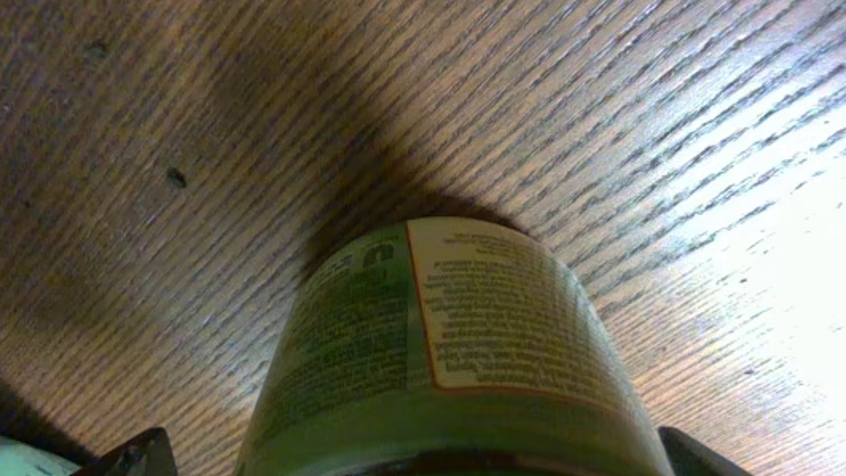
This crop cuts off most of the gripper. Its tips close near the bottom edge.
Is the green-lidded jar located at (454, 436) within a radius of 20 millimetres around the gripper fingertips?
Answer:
no
